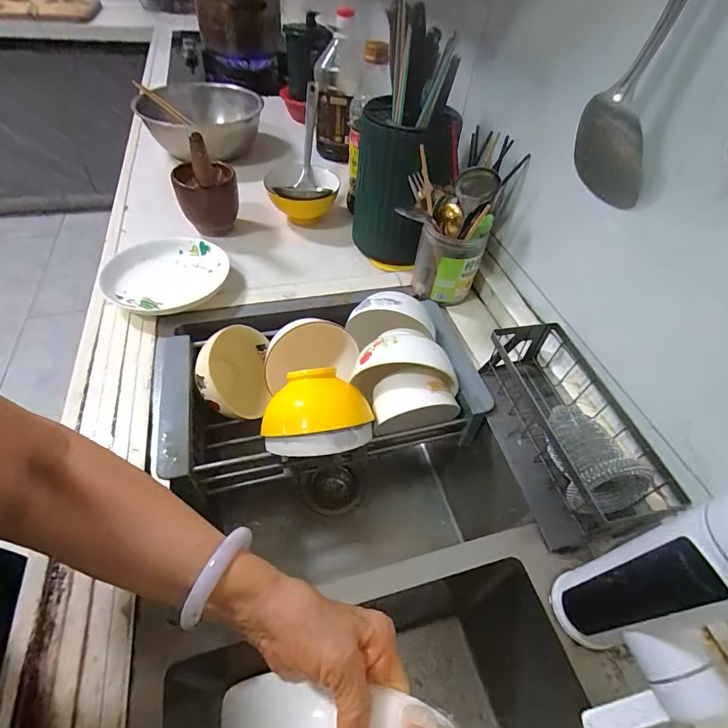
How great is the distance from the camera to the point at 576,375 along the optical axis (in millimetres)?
495

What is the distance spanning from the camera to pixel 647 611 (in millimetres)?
275

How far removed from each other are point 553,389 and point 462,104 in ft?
1.467

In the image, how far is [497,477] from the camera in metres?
0.621

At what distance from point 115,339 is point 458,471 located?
550 millimetres

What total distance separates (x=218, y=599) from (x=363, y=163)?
26.34 inches

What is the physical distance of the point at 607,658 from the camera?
13.55 inches

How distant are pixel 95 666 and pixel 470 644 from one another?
1.357 ft

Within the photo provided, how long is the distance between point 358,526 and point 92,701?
379mm

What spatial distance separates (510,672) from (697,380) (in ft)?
1.419

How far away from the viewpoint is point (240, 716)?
277mm

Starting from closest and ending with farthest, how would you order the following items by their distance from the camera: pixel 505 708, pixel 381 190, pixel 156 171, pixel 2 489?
pixel 2 489, pixel 505 708, pixel 381 190, pixel 156 171

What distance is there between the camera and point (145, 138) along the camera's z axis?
0.864m

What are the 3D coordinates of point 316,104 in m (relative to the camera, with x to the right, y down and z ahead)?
(-0.102, -0.554, 0.842)

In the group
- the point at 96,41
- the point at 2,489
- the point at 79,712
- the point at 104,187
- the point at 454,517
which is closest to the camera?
the point at 2,489

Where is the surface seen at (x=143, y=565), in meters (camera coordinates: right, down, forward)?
(-0.148, 0.136, 0.266)

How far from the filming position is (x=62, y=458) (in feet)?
0.881

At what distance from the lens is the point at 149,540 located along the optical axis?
0.271 m

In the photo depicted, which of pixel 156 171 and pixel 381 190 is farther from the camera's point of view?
pixel 156 171

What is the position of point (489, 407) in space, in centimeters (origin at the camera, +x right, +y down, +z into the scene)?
(16.0, 5.5, 50.4)

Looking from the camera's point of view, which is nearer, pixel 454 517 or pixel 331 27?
pixel 454 517

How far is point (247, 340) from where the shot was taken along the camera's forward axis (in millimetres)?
569
